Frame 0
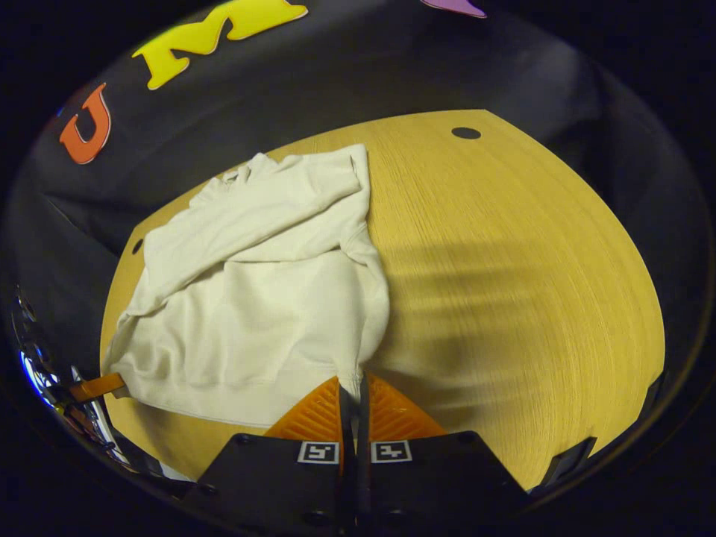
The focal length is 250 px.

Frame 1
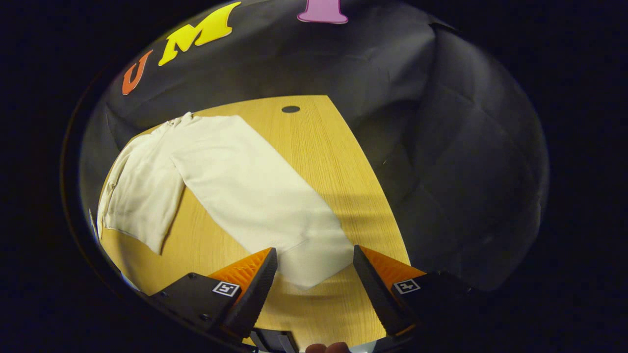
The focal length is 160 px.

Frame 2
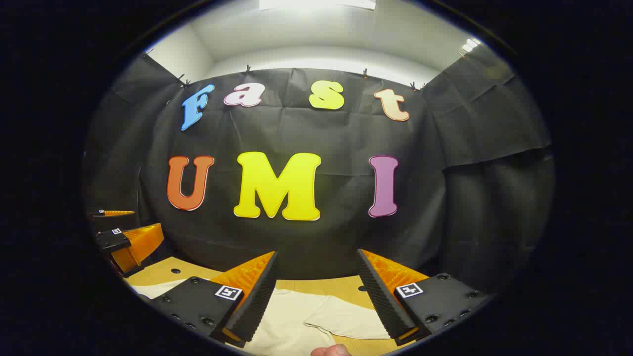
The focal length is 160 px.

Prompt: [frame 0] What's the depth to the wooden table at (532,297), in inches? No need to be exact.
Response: 7 inches.

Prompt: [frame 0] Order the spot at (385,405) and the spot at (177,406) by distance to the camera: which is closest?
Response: The spot at (385,405).

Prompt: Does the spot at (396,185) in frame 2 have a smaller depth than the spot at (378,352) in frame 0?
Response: No.

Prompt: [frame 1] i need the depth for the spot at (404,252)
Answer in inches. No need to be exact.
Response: 7 inches.

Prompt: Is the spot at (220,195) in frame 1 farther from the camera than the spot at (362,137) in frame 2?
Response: No.

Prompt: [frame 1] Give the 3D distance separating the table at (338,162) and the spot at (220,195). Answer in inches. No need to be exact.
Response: 8 inches.

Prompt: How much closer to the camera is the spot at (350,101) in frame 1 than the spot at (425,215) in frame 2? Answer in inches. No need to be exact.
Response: 7 inches.

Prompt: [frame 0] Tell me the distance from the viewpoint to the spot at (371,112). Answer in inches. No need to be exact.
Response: 17 inches.

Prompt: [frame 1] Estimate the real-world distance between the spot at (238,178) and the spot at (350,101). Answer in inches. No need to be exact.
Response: 20 inches.

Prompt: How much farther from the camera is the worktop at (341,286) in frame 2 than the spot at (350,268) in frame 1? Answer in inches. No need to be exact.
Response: 16 inches.

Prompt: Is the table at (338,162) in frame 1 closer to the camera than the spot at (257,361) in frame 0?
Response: No.

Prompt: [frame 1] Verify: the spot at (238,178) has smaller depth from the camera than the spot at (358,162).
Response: Yes.

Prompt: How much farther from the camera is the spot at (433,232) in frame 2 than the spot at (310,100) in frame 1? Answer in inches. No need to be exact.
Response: 7 inches.

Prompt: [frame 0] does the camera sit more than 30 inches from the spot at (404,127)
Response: No.

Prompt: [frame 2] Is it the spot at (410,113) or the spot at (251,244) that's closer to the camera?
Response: The spot at (251,244).

